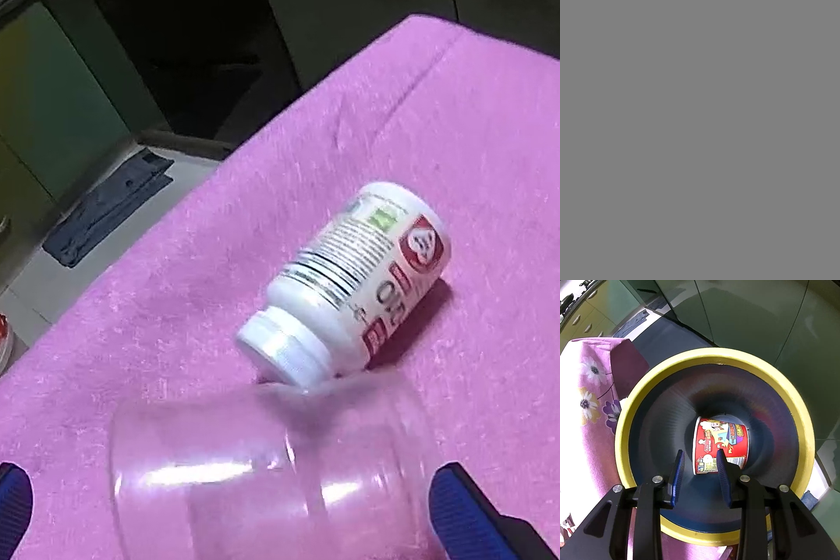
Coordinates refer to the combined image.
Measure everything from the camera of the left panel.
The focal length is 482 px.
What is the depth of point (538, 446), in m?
0.137
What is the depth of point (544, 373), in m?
0.148
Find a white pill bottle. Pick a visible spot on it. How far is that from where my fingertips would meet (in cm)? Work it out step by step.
Where the fingertips would meet: at (228, 461), depth ≈ 13.1 cm
White pill bottle: at (349, 285), depth ≈ 15.5 cm
Ahead = object depth − fingertip depth = 15.5 − 13.1 = 2.4 cm
Right of the fingertips ≈ 4.0 cm
Down from the fingertips ≈ -5.1 cm
Total distance = √(ahead² + right² + down²) = √(2.4² + 4.0² + (-5.1)²) = 6.9 cm
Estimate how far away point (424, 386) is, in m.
0.165
